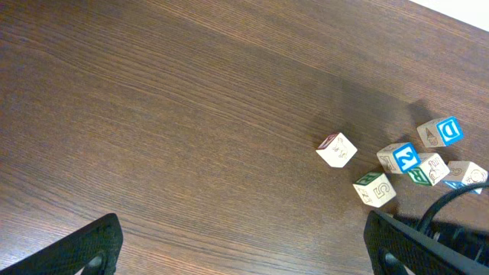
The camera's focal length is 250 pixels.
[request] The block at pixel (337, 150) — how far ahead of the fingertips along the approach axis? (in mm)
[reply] 187 millimetres.
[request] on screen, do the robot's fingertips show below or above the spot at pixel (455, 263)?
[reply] Above.
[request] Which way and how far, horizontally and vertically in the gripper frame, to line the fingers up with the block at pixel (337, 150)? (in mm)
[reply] Right: 109 millimetres; down: 69 millimetres.
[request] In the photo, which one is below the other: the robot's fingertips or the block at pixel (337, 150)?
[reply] The robot's fingertips.
